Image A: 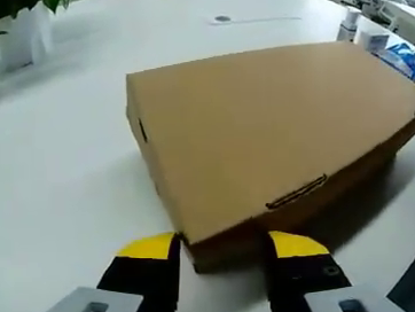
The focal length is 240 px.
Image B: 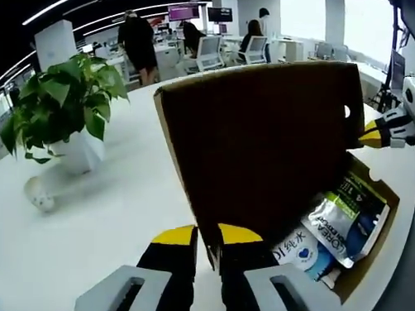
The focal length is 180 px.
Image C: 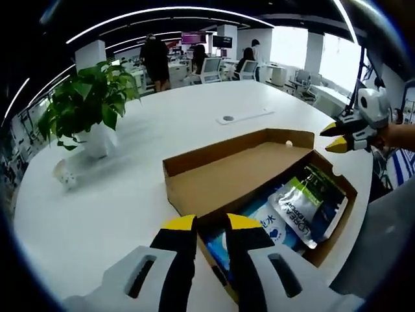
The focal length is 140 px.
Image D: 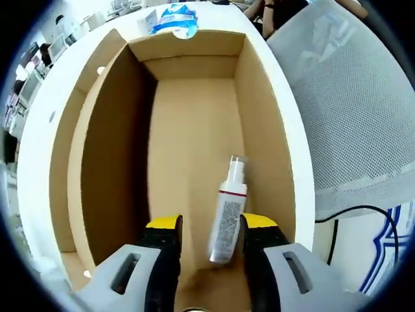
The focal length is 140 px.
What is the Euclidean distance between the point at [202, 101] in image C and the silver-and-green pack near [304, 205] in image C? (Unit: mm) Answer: Just about 639mm.
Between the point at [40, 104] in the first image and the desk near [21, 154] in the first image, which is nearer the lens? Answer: The desk near [21, 154] in the first image.
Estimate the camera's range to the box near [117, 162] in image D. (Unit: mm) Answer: 117mm, roughly.
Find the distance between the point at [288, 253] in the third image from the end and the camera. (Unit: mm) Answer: 190mm, roughly.
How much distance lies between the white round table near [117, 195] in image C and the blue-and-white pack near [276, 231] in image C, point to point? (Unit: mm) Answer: Estimated: 346mm.
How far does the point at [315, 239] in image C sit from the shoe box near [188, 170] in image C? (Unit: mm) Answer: approx 281mm
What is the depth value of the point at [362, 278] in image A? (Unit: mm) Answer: 167mm from the camera.
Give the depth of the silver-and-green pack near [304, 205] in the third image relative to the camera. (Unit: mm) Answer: That's 179mm.
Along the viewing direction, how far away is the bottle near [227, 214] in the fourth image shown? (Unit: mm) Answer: Its depth is about 124mm.
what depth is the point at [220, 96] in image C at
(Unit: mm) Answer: I'd say 718mm.
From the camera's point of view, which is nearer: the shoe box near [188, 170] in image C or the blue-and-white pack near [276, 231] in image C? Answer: Going with the blue-and-white pack.
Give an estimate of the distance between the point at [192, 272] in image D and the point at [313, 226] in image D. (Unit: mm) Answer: I'd say 199mm.
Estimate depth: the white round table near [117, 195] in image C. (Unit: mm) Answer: Close to 266mm.
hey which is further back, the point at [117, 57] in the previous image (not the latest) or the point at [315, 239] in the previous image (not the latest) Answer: I think the point at [117, 57] in the previous image (not the latest).
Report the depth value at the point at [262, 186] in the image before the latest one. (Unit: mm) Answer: Somewhere near 192mm.
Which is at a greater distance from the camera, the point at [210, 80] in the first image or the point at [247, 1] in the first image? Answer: That would be the point at [247, 1] in the first image.
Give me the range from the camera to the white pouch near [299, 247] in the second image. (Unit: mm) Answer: About 191mm from the camera.
